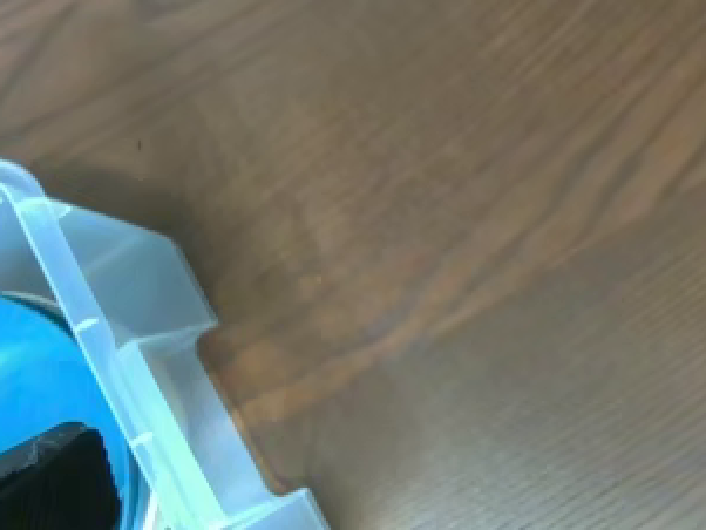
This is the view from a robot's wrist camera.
distance camera the surface at column 397, row 261
Tell me briefly. Answer: It's 42.0 centimeters away.
How far does the camera sit from the surface at column 514, row 69? Tell me briefly. Answer: That's 40.0 centimeters.
How do the surface at column 198, row 1 and the surface at column 695, row 381 compare, which is closer to the camera? Tell me briefly. Answer: The surface at column 695, row 381.
Estimate the distance between the camera and the surface at column 571, row 383. Tell me briefly. Answer: Approximately 38.8 centimeters.
Depth estimate for the surface at column 611, row 430, please. Tell me briefly. Answer: Estimated at 38.1 centimeters.
What distance separates the surface at column 571, row 383 from the surface at column 198, row 1? Tell me briefly. Answer: I'd say 31.0 centimeters.
Range to the surface at column 214, row 275? Tell me briefly. Answer: Close to 45.5 centimeters.
